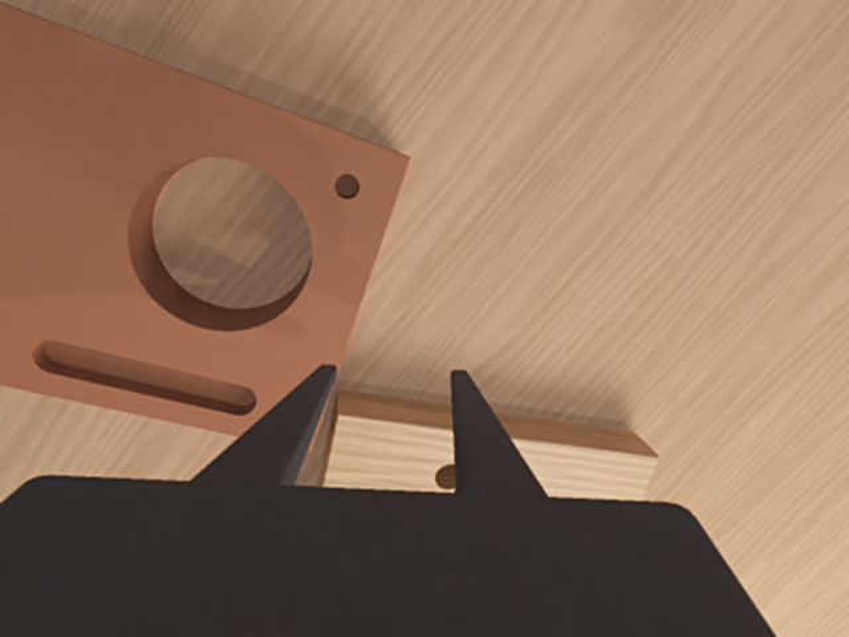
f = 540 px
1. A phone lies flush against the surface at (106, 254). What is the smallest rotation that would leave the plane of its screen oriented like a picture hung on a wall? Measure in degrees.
90
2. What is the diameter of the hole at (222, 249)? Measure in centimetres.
5.1
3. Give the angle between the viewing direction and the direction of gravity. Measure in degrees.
21
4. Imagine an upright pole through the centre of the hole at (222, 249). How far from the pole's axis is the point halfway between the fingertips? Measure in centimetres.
5.8
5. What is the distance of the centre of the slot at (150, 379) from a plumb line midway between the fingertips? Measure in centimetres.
7.3
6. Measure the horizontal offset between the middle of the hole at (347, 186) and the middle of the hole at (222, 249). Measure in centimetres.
4.0
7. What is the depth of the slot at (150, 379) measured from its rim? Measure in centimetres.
0.7
